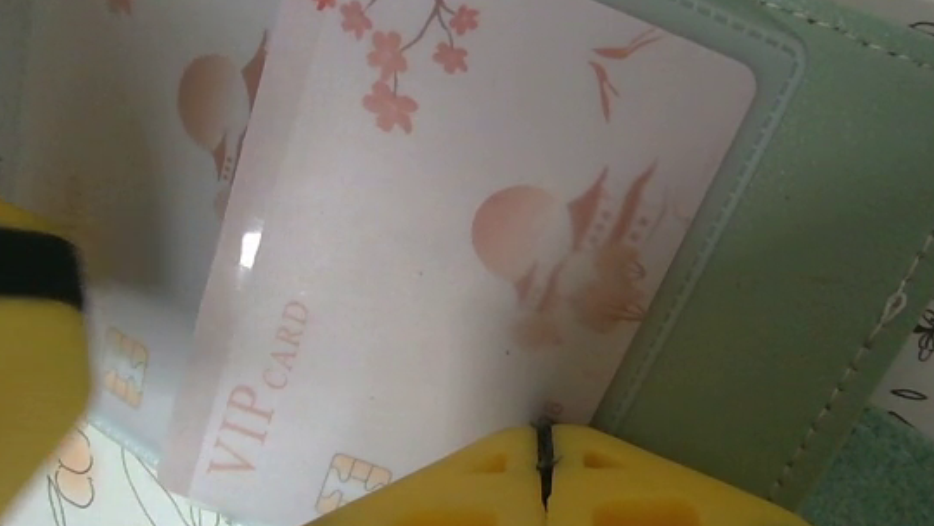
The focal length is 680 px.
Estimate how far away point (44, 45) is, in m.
0.103
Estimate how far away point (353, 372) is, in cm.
9.5
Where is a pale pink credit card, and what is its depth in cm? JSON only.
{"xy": [483, 151], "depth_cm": 8.5}
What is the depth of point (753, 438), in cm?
8.5
